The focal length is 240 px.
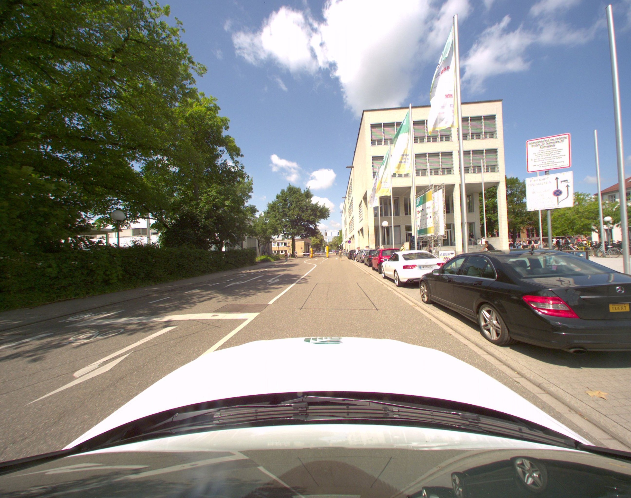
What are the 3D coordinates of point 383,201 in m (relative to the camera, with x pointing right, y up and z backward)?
(10.71, 7.65, -39.82)

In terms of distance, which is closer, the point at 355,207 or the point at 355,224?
the point at 355,207

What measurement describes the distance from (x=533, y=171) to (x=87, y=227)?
15.5 metres

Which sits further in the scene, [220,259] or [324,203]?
[324,203]

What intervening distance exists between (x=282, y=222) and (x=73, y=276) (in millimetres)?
47784

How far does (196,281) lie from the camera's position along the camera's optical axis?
15.2 m

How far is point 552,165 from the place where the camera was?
17.3 ft

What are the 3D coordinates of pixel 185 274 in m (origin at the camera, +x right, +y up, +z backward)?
(-9.21, -1.85, -16.21)

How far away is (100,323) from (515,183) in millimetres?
75162

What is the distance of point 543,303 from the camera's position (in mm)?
2988

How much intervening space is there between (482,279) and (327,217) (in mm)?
59118

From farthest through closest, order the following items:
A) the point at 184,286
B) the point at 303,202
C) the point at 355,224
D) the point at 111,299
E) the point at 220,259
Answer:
the point at 303,202
the point at 355,224
the point at 220,259
the point at 184,286
the point at 111,299

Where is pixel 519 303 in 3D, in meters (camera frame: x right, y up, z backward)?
(2.65, -0.73, -3.14)

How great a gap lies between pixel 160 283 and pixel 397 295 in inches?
518

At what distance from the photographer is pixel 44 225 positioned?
8.43 m

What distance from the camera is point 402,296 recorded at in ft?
25.2

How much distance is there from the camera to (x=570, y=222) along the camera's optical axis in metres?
24.7

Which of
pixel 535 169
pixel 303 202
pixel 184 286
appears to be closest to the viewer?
pixel 535 169

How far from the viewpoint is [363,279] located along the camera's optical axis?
12205 mm

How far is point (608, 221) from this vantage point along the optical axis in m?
22.0

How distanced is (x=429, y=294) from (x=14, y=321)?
1150cm

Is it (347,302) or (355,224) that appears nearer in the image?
(347,302)

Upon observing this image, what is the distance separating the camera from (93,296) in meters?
9.92
